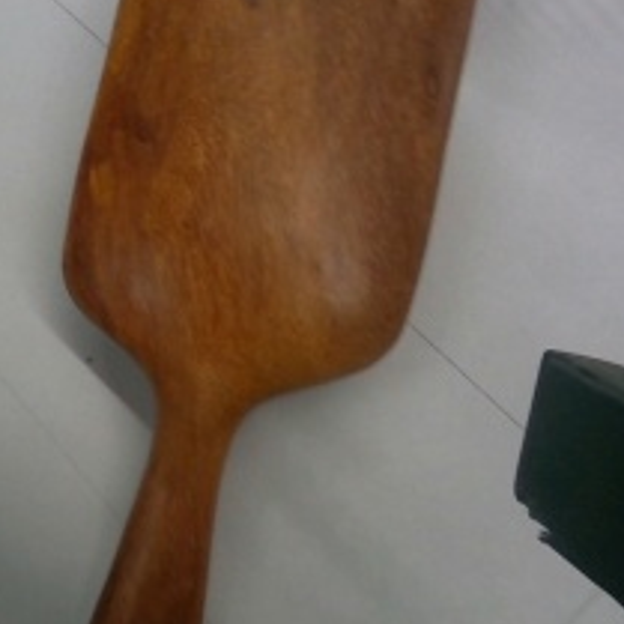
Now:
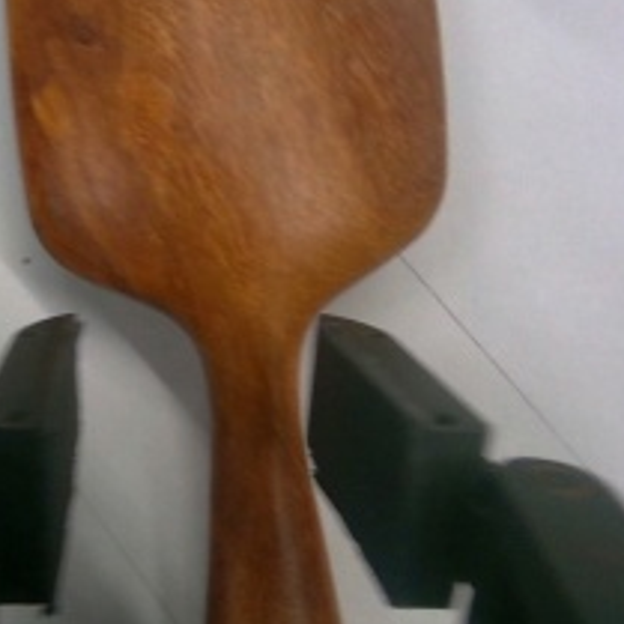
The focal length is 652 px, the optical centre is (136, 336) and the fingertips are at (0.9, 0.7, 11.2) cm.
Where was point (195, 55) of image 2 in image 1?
[219, 173]
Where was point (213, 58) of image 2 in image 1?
[231, 179]
